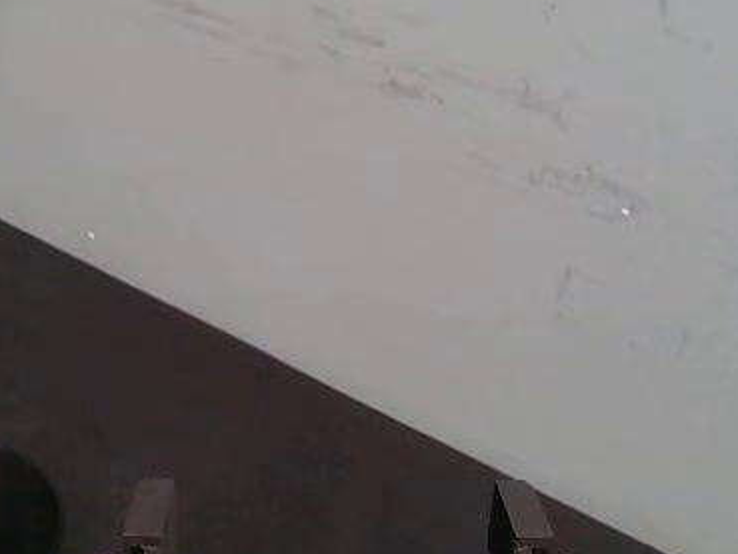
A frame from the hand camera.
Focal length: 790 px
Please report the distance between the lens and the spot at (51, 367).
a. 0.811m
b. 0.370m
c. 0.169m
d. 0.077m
b
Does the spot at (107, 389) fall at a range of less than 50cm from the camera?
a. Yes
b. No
a
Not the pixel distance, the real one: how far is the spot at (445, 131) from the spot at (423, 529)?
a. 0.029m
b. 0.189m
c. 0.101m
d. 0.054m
b
